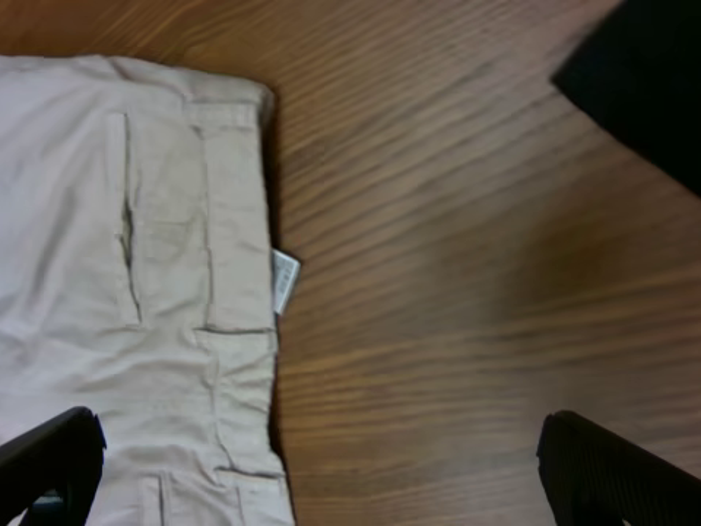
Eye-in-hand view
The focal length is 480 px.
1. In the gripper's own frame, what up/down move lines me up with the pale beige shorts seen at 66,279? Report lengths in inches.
Down: 3.3 inches.
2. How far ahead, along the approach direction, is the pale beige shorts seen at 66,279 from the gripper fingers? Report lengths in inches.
Roughly 9.2 inches.
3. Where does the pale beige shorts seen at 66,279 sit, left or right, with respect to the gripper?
Left.
